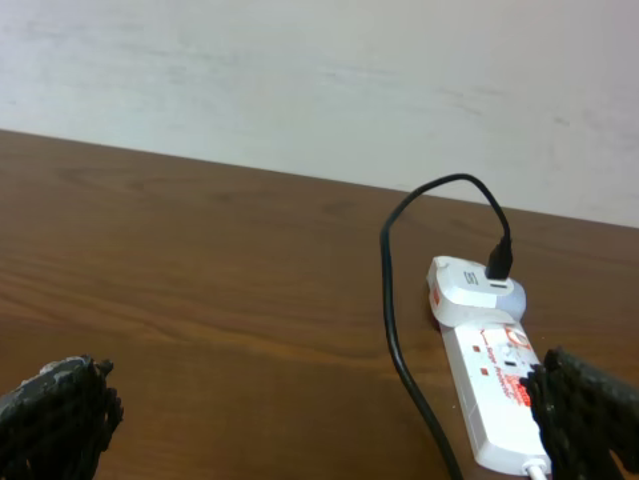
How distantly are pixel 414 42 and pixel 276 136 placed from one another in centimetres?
21.3

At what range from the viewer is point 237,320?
35.4 centimetres

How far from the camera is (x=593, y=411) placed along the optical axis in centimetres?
7.8

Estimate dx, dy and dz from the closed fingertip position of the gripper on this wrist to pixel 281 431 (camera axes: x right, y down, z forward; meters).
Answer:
(-0.022, 0.087, 0.178)

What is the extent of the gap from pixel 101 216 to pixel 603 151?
0.647 meters

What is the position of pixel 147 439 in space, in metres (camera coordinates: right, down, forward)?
(-0.103, 0.119, 0.256)

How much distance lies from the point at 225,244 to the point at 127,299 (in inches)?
4.67

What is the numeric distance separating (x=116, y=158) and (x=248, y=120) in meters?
0.193

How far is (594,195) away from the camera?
62.9 cm

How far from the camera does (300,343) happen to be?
0.343 m

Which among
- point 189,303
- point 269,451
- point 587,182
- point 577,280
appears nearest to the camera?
point 269,451

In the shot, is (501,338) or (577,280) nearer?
(501,338)

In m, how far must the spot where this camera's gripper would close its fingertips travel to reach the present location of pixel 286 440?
0.196

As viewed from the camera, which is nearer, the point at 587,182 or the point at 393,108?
the point at 393,108

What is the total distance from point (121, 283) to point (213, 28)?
33.8 cm

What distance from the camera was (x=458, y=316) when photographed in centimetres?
34.8

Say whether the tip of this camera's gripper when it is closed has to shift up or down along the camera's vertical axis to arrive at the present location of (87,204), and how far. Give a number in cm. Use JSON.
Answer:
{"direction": "up", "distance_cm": 7.4}

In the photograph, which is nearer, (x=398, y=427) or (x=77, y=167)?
(x=398, y=427)

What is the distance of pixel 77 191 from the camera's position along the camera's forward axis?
49.9 cm

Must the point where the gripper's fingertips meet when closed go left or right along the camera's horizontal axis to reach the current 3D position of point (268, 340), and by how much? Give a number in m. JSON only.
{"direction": "left", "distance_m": 0.038}

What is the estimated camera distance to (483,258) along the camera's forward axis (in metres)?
0.501

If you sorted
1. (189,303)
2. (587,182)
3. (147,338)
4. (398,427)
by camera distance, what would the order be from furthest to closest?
(587,182)
(189,303)
(147,338)
(398,427)

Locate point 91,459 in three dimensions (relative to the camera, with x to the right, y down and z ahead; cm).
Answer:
(-4.6, 4.4, 8.6)

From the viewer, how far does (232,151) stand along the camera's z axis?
23.96 inches

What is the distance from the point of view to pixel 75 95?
58.0 cm

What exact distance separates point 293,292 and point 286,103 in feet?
0.948

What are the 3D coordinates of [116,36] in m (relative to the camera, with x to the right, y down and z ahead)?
(-0.258, -0.258, 0.537)
